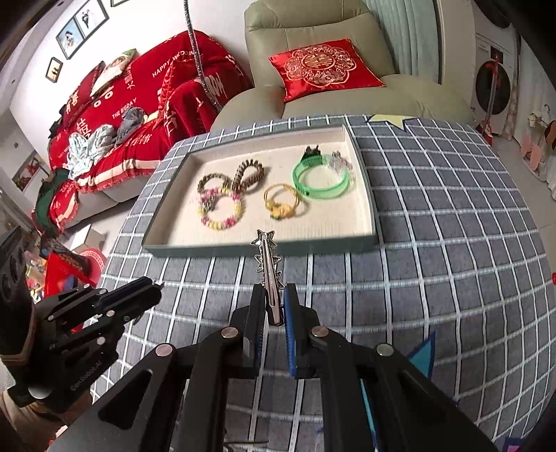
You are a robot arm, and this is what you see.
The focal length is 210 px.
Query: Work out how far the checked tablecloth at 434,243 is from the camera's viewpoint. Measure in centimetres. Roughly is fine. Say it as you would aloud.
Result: Nineteen centimetres.
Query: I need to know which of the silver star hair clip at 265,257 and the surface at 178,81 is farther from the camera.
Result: The surface at 178,81.
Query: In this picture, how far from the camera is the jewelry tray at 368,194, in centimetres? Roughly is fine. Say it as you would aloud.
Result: Twenty-one centimetres.
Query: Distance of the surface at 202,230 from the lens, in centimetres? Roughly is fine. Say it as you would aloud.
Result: Twenty-eight centimetres.
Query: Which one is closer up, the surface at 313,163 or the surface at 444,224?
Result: The surface at 444,224.
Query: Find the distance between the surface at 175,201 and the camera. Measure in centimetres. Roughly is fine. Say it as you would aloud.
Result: Thirty-three centimetres.
